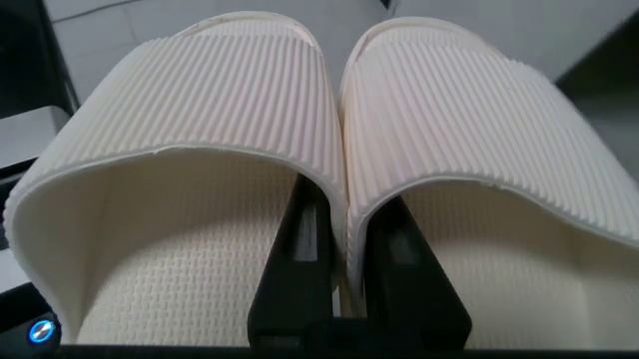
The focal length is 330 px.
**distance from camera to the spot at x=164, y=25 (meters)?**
0.762 metres.

